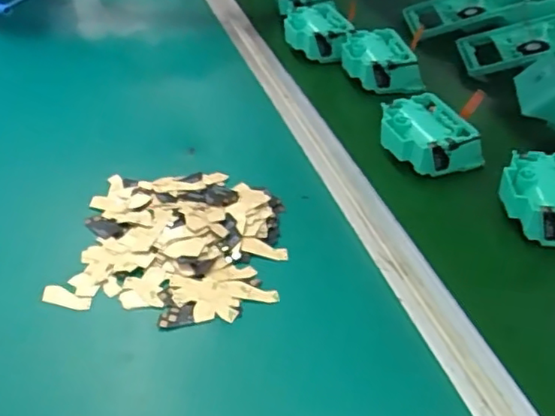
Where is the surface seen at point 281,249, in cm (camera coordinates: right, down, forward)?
(0.3, 3.1, 44.4)

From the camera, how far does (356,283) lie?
0.420m

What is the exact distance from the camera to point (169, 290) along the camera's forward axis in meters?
0.408

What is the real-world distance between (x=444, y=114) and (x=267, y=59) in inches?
9.03

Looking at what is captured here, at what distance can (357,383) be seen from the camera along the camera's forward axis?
37.0 centimetres

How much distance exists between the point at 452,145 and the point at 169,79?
323 mm

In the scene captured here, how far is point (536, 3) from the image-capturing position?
705 millimetres

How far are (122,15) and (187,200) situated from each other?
1.265ft

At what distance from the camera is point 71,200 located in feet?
1.619

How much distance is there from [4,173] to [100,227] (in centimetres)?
15.6

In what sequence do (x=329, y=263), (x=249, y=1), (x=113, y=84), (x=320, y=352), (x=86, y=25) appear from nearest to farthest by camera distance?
(x=320, y=352) → (x=329, y=263) → (x=113, y=84) → (x=86, y=25) → (x=249, y=1)

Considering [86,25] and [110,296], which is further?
[86,25]

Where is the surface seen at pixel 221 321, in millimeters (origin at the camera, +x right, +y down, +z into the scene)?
(-37, 75, 395)

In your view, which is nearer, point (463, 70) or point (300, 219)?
point (300, 219)

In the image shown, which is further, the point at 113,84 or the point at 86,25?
the point at 86,25

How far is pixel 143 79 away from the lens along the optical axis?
0.665m

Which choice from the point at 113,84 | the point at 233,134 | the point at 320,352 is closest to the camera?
the point at 320,352

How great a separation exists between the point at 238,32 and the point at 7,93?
0.274m

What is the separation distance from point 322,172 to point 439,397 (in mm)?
227

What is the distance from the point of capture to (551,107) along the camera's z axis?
1.846 feet

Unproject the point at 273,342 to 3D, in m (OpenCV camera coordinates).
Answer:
(-0.002, 0.088, 0.390)

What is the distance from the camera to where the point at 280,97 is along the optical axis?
0.622 meters

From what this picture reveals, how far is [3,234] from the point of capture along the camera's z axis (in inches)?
18.13
